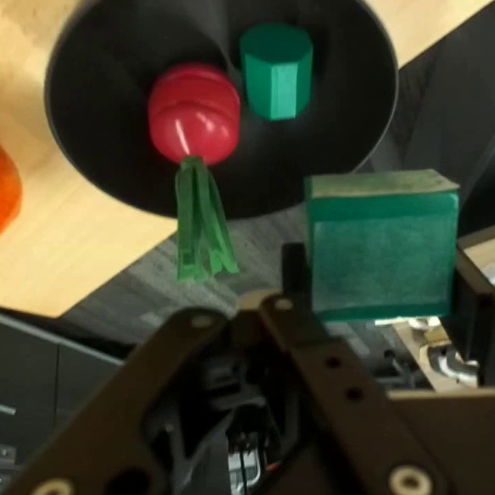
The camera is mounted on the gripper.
Operator: 2 cm wide hole, the teal block at pixel <382, 253> pass or not
Robot: no
Operator: Which one is closer up, the radish-shaped toy at pixel <194, 115> or the teal block at pixel <382, 253>?
Robot: teal block
Operator: From the camera, how far is the green block at pixel <276, 76> in cm? Leave out the unit.
Robot: 27.5
